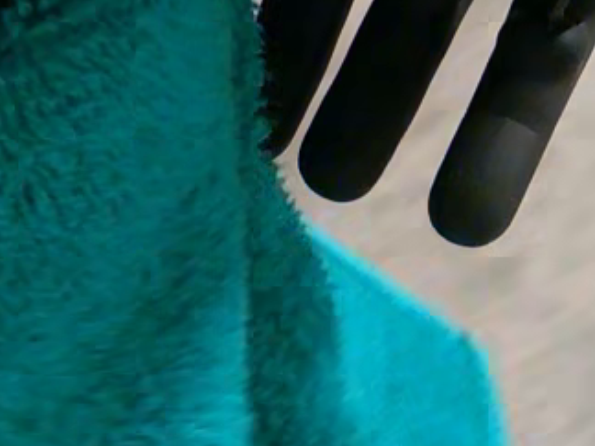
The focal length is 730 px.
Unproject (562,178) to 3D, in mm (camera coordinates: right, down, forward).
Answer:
(202, -34, 568)

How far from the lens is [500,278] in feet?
1.836

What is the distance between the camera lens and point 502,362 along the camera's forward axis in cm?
54.9

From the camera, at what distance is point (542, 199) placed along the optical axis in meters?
0.567

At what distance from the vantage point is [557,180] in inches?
22.36

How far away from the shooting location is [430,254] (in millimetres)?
571

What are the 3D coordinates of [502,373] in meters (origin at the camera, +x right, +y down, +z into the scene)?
(0.151, 0.112, 0.547)

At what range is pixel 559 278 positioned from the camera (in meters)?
0.555

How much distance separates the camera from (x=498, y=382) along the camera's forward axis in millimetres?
545

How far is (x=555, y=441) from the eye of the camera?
53.5 centimetres

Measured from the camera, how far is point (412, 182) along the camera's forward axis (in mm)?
581
